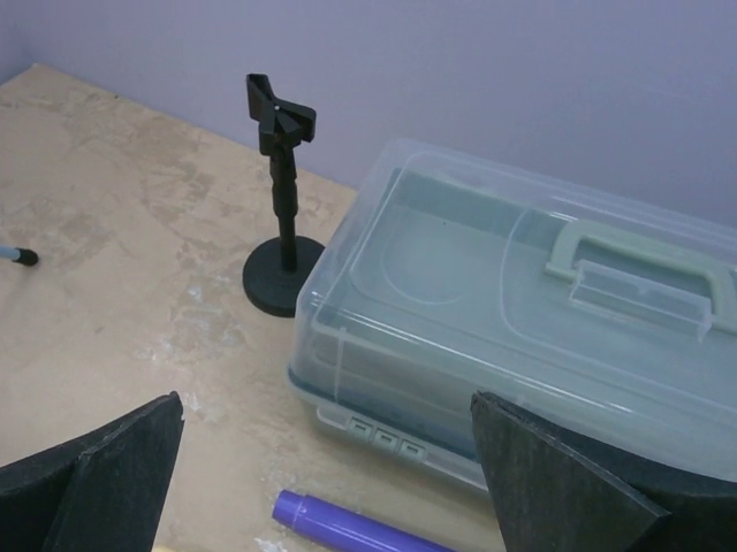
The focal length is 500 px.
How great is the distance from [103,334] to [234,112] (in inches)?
13.86

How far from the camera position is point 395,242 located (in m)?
0.340

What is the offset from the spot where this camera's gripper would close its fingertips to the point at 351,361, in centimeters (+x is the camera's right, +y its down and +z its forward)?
(0.1, 1.9, 18.2)

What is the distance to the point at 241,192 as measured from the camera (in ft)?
2.147

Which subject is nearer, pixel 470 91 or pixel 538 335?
pixel 538 335

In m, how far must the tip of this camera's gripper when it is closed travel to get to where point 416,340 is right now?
0.163

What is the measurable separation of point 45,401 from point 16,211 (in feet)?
0.935

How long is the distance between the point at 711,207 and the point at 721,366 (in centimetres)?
23.0

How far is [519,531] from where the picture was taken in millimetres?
112

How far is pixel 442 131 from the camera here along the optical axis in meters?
0.555

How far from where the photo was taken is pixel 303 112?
400 mm

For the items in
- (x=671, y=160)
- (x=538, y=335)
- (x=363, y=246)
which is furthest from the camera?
(x=671, y=160)

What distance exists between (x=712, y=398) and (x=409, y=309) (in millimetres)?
174

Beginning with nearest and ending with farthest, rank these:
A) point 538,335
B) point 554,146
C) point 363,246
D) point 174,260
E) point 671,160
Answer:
1. point 538,335
2. point 363,246
3. point 671,160
4. point 554,146
5. point 174,260

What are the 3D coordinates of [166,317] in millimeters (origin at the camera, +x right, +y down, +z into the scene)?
(-221, 46, 531)

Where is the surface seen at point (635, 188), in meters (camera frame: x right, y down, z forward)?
(0.254, -0.084, 0.495)

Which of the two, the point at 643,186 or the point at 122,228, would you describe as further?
the point at 122,228

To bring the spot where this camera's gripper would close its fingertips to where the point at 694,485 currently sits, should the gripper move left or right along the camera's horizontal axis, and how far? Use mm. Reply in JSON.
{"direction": "right", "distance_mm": 58}

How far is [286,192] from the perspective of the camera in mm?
459

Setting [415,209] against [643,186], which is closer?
[415,209]

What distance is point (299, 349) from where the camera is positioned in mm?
351

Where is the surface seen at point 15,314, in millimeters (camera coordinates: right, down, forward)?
(-388, 42, 518)

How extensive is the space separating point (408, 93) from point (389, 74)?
0.093 ft

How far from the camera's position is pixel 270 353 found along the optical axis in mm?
516

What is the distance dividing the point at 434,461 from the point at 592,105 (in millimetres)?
342

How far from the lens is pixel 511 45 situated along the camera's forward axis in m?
0.462

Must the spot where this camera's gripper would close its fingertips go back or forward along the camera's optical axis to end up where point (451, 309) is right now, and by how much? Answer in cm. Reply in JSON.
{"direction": "forward", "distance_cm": 16.5}
